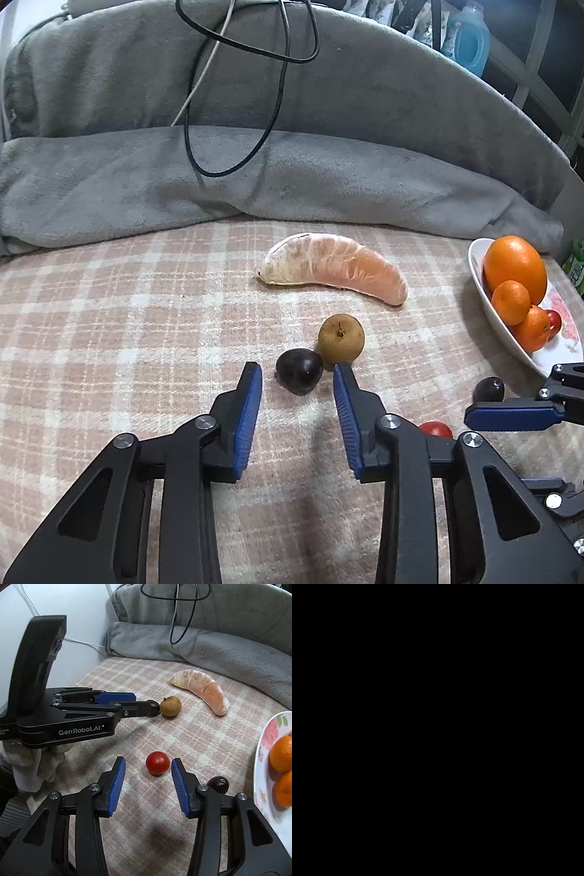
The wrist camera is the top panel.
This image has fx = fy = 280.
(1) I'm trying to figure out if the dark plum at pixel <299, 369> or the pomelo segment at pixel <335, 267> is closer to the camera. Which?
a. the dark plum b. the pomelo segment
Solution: a.
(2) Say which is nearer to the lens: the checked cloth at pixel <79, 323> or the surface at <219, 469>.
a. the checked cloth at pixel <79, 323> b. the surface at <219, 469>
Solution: b.
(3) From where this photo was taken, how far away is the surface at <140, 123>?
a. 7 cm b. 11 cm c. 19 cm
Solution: c.
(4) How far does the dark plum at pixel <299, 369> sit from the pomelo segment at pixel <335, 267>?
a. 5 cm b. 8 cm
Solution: b.
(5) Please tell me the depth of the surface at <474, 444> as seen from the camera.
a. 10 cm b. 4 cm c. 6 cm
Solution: c.
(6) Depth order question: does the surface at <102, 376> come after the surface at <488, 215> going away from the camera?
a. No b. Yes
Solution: a.
